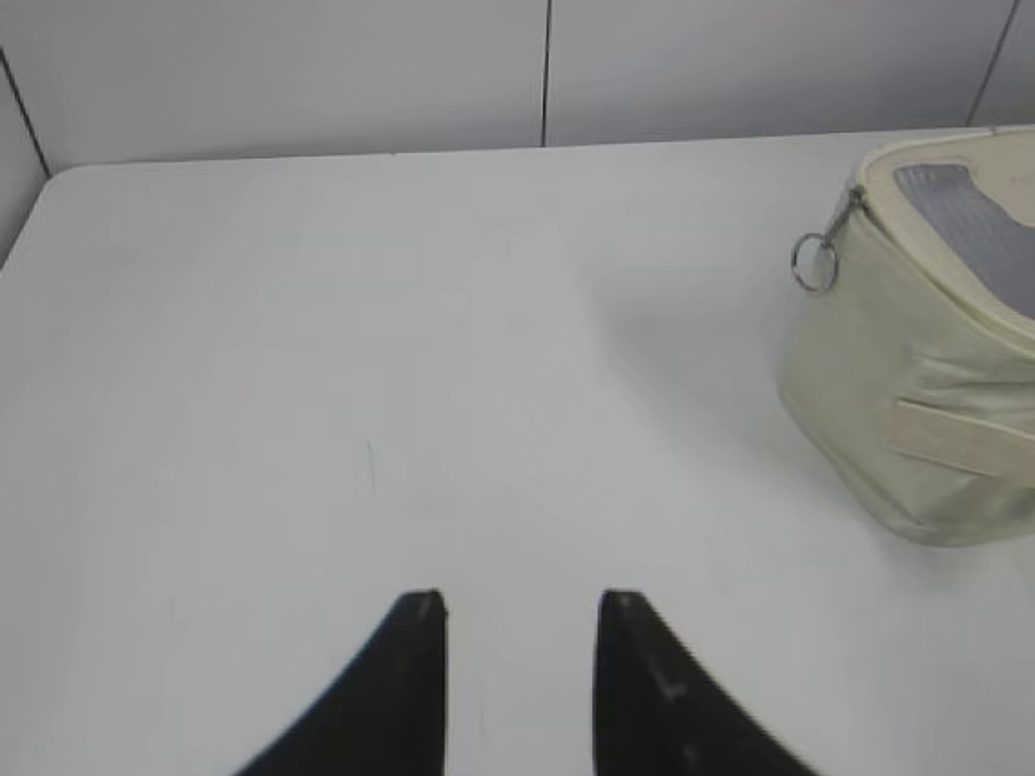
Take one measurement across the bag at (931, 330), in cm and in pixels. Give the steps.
Actual size ≈ 19.0 cm
Endpoints: (931, 141), (931, 543)
Size in pixels = 543 - 141 = 402 px
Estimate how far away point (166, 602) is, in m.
0.407
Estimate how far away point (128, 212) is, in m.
0.630
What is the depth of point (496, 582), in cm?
41.4
